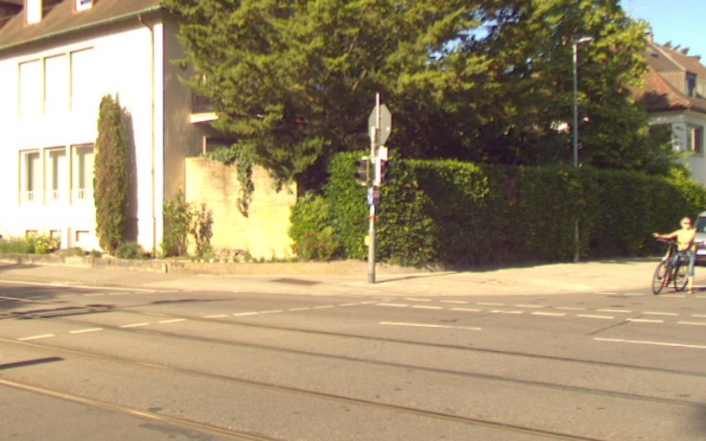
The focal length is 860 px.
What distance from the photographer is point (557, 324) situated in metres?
13.2

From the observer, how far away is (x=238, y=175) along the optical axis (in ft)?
81.3

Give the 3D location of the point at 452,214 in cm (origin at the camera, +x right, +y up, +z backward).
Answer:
(250, 16, -2304)

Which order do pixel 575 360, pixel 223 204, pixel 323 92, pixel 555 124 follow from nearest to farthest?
pixel 575 360, pixel 323 92, pixel 223 204, pixel 555 124

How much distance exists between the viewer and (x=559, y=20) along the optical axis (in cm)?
2378

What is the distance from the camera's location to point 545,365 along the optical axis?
896 cm

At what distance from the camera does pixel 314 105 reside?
69.8 feet

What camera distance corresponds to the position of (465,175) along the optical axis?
23.3 metres

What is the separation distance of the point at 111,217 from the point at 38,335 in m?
15.4

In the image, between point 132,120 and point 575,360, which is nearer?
point 575,360

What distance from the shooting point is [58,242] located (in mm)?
28242

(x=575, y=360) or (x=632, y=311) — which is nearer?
(x=575, y=360)

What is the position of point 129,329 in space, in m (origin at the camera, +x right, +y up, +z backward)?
(-3.00, -1.43, -11.29)

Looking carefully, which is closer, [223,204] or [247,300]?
[247,300]

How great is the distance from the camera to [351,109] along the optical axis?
71.3 ft

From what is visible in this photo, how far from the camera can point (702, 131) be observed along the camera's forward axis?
161ft

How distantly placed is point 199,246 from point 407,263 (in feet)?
22.6

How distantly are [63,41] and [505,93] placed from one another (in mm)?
14866

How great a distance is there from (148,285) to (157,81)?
24.5 feet

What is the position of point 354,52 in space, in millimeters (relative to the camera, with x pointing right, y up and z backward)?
(13, 4335, -23019)

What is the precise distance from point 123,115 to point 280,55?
303 inches

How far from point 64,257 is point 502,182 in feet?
43.2

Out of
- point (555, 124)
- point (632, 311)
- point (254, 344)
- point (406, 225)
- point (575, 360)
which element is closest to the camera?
point (575, 360)
